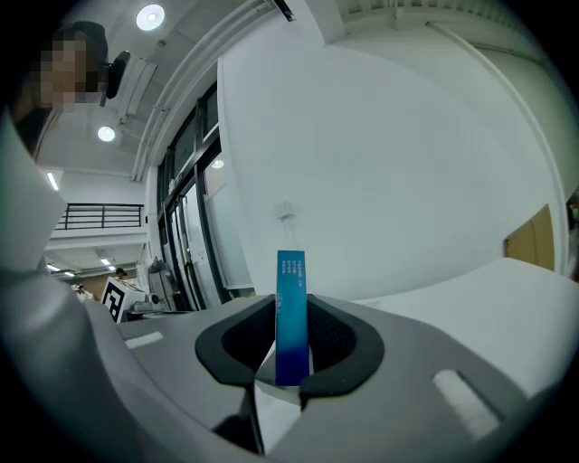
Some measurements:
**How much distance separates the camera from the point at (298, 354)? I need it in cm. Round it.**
The camera is 8 cm from the point at (298, 354).

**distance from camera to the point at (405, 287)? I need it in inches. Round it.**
It's 19 in away.

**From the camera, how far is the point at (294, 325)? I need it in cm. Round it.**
Close to 9 cm.

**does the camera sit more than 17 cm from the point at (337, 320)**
nope

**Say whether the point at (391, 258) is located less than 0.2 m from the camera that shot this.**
nope

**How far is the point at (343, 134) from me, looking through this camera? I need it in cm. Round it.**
I'd say 58 cm.

